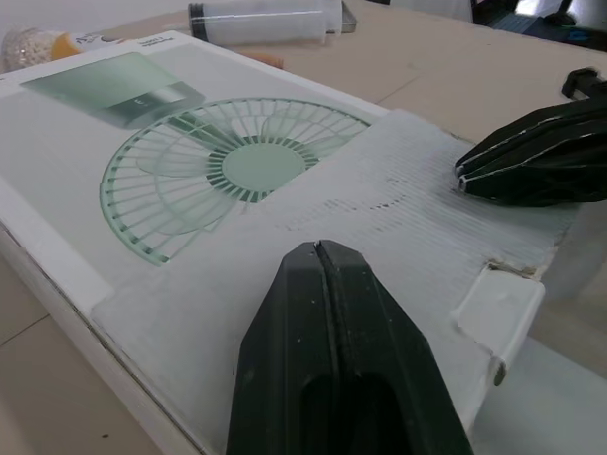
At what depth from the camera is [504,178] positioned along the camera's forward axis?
0.126m

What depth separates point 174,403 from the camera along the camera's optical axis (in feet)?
0.257

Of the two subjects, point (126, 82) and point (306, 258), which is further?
point (126, 82)

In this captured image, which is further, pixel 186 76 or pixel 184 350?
pixel 186 76

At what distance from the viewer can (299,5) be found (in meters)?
0.450

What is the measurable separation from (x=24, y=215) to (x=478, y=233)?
0.142m

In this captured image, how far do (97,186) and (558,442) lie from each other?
199 mm

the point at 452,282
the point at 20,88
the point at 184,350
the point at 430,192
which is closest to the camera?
the point at 184,350

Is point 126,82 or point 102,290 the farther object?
point 126,82

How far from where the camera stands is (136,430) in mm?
149

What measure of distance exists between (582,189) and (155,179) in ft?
0.461

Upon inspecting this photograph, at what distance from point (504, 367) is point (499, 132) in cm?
7.8

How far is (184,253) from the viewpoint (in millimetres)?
107

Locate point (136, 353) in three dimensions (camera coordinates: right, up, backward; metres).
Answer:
(-0.037, -0.028, -0.086)

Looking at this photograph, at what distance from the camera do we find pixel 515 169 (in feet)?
0.400

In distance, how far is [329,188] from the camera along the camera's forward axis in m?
0.135

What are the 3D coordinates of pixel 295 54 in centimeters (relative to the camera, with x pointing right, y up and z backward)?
(-0.9, 20.0, -45.0)

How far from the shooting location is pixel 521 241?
12.2 cm

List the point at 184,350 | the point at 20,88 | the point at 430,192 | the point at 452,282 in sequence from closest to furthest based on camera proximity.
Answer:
the point at 184,350, the point at 452,282, the point at 430,192, the point at 20,88

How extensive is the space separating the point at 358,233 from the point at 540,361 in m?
0.125

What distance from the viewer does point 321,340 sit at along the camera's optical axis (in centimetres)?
6.3

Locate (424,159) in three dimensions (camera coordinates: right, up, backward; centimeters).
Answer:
(4.7, 2.6, -15.2)
